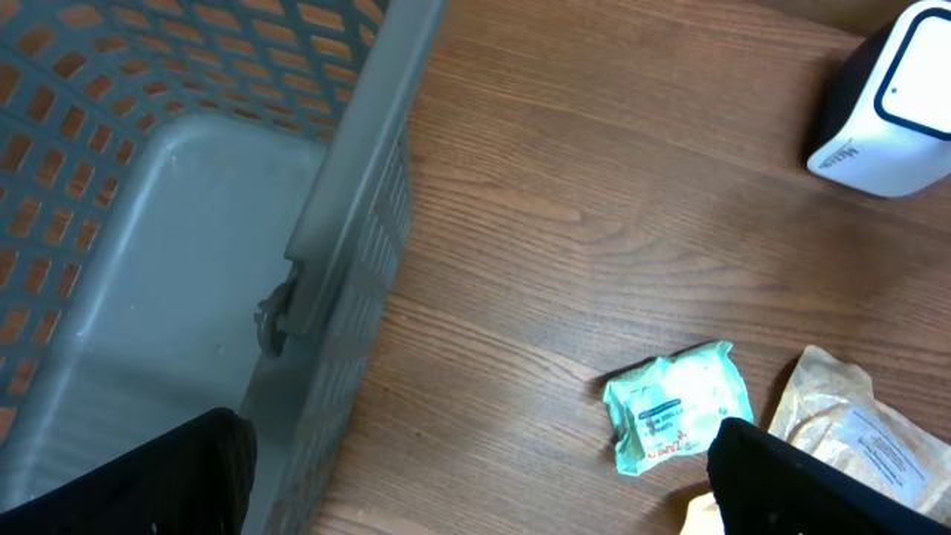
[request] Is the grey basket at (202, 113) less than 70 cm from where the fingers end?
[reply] yes
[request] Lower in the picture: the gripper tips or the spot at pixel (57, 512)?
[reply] the spot at pixel (57, 512)
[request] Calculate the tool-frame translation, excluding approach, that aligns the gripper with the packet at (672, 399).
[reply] right: 14.9 cm, down: 17.8 cm
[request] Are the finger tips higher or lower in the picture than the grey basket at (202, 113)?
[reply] lower
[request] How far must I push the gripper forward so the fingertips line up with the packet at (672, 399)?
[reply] 21.5 cm
